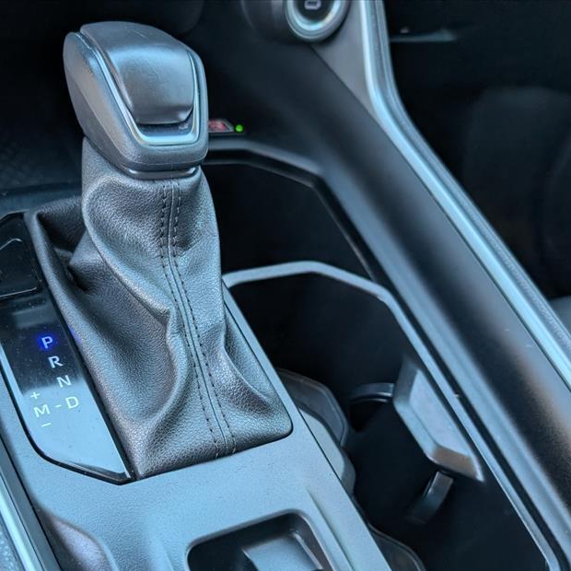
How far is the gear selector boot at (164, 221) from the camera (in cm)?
28.3
